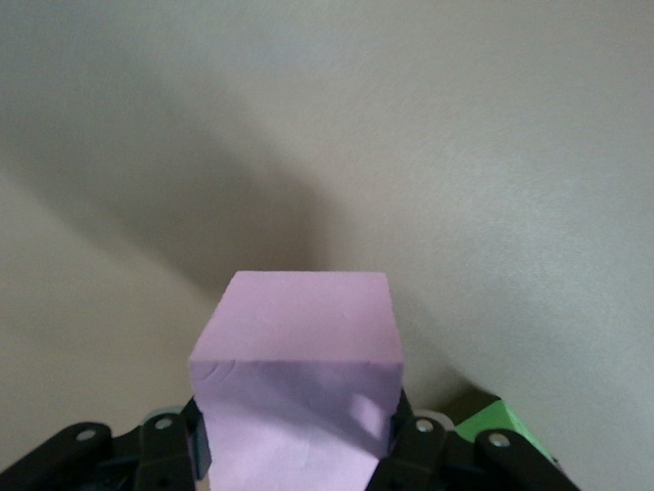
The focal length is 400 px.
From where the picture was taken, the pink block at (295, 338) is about 122 mm away.
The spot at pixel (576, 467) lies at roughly 264 mm from the camera.
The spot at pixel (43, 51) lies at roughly 194 mm from the camera.
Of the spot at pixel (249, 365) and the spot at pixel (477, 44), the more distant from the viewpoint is the spot at pixel (477, 44).
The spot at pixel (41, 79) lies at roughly 199 mm from the camera.
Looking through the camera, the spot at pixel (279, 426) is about 121 mm away.
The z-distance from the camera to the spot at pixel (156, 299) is 237 mm.
